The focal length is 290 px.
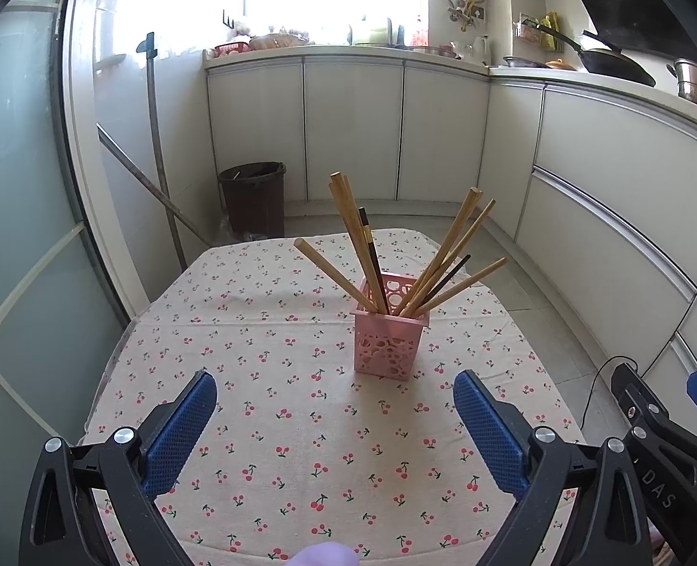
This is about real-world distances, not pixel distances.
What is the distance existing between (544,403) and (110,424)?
0.547m

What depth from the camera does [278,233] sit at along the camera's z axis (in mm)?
1111

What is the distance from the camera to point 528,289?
0.926 m

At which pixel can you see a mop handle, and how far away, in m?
(161, 158), 0.542 m

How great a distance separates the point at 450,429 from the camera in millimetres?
276

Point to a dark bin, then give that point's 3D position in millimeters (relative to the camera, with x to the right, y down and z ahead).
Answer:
(254, 196), at (-322, -299, 945)

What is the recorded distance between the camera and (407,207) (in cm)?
133.3

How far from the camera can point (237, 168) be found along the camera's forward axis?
41.32 inches

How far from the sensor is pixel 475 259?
3.527 ft

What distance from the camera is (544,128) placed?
0.727m

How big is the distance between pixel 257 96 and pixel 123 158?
75.8cm

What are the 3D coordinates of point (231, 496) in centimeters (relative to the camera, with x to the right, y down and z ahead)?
(-10.8, 20.1, 20.6)

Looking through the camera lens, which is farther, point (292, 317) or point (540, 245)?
point (540, 245)

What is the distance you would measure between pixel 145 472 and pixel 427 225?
4.436 ft

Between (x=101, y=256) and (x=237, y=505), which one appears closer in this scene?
(x=237, y=505)

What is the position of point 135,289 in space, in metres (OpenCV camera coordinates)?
(-0.389, 0.009, 0.436)

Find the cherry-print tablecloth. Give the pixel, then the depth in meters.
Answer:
[266,387], 0.318 meters

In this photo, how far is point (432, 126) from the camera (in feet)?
3.600

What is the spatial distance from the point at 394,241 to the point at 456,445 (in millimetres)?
421

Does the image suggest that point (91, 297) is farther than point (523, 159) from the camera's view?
No

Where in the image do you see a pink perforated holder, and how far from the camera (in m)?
(388, 338), 0.294 m
